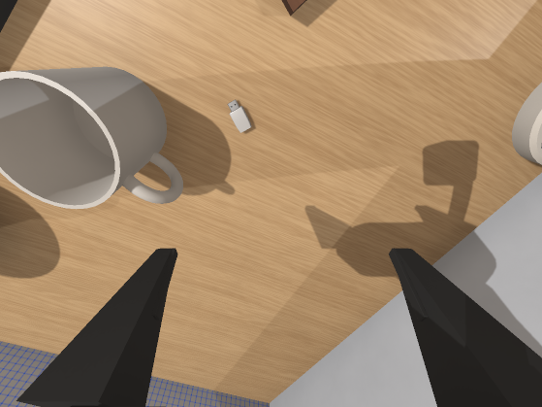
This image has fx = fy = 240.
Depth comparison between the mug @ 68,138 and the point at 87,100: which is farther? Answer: mug @ 68,138
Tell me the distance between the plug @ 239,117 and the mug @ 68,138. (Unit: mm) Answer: 145
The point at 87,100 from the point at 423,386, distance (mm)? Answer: 389
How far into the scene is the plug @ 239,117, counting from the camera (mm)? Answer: 211
